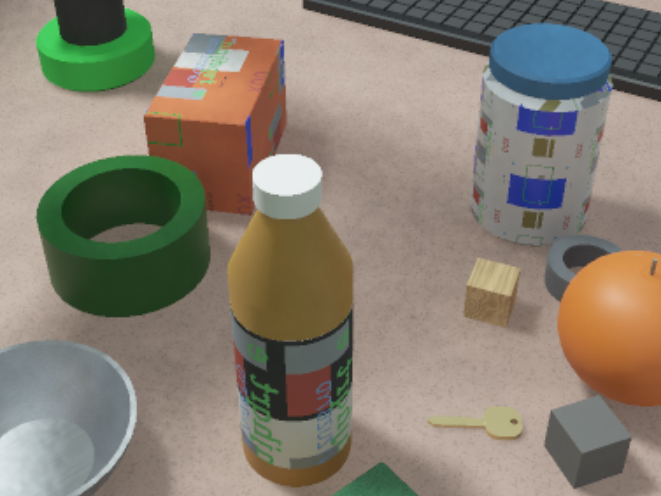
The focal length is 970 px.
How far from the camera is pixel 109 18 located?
0.784 metres

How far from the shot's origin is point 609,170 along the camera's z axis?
715 millimetres

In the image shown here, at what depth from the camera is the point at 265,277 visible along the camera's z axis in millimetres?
426

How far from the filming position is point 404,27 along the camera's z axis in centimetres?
86.6

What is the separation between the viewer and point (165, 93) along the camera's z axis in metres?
0.655

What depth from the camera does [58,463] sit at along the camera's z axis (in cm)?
51.5

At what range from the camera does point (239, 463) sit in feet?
1.708

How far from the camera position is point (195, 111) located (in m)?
0.638

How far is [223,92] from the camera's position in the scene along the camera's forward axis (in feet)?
2.153
